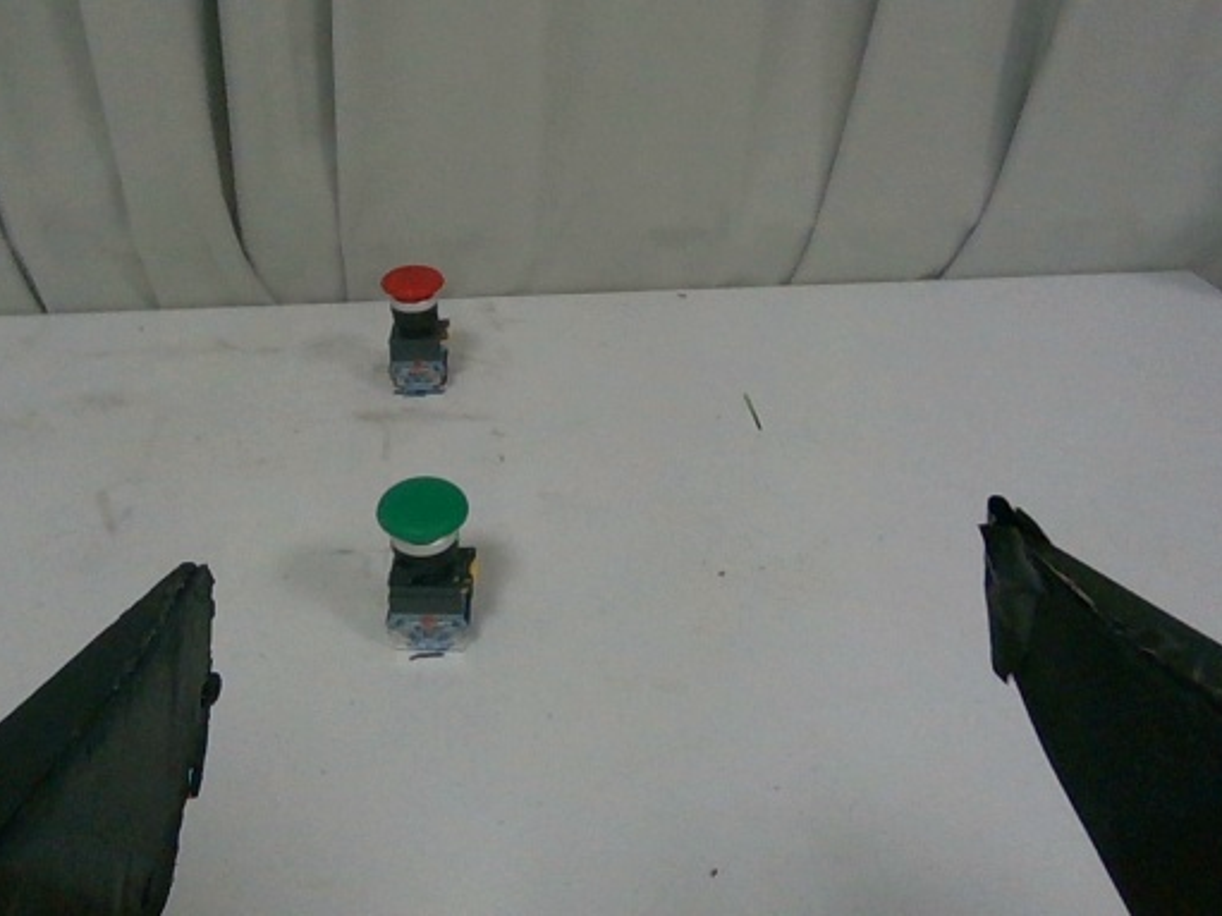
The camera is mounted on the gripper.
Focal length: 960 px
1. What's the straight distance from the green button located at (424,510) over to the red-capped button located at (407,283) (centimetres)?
Roughly 21.6 cm.
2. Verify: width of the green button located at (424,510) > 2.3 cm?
yes
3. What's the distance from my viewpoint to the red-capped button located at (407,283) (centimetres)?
Roughly 57.8 cm.
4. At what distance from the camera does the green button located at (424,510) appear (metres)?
It's 0.392 m away.
